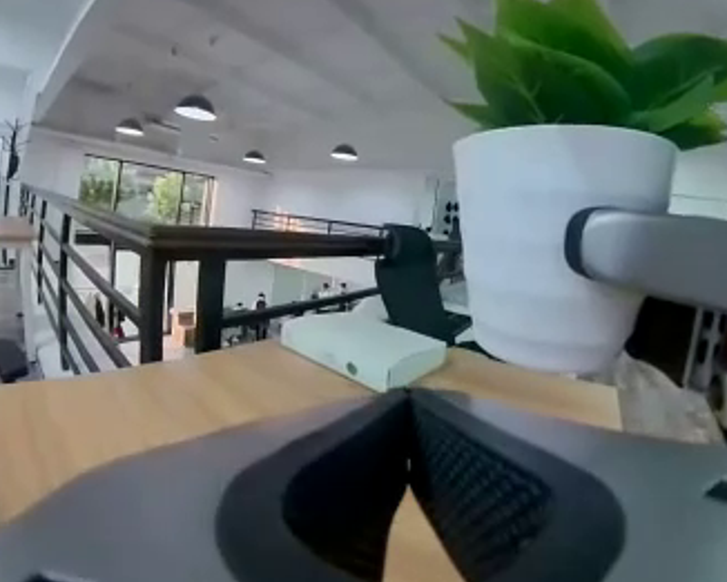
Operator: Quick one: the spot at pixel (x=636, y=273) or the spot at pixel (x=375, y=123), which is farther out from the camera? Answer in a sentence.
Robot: It's the spot at pixel (x=375, y=123).
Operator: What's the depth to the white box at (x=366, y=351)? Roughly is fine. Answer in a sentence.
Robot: That's 0.7 m.
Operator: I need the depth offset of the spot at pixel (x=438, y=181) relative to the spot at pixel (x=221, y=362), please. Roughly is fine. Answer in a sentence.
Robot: The spot at pixel (x=438, y=181) sits 5.3 m further back.
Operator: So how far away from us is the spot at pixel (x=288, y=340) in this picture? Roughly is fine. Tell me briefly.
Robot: 0.8 m from the camera.
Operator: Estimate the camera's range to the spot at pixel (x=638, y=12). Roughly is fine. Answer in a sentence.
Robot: I'd estimate 1.8 m.
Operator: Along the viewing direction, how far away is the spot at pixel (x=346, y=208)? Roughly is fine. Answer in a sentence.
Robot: The camera is 6.8 m from the spot at pixel (x=346, y=208).
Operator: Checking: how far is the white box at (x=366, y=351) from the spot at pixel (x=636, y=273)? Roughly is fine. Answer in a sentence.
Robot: They're about 0.6 m apart.
